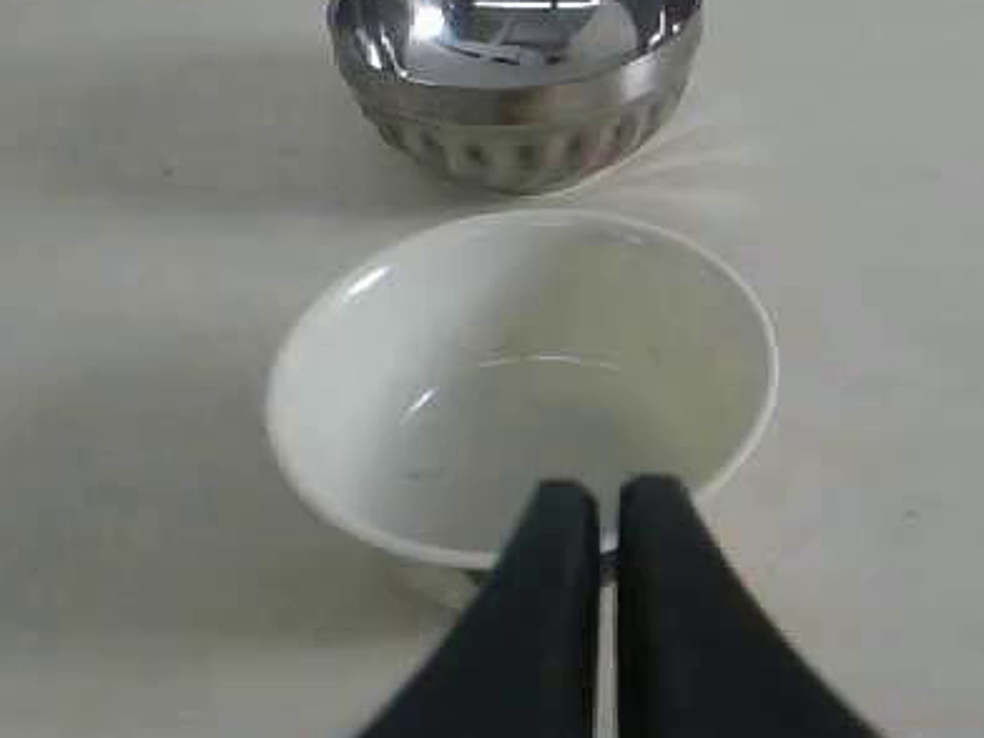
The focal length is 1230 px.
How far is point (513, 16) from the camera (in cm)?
50.0
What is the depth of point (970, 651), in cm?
29.9
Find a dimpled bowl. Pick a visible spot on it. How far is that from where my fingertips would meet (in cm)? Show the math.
Where the fingertips would meet: at (611, 564), depth ≈ 12.0 cm
Dimpled bowl: at (515, 43), depth ≈ 49.6 cm
Forward = object depth - fingertip depth = 49.6 - 12.0 = 37.6 cm
Right of the fingertips ≈ -4.0 cm
Down from the fingertips ≈ -10.9 cm
Straight-line distance = √(forward² + right² + down²) = √(37.6² + (-4.0)² + (-10.9)²) = 39.4 cm
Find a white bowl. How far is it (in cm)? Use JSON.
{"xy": [523, 380], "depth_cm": 37.6}
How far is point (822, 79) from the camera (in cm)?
52.9
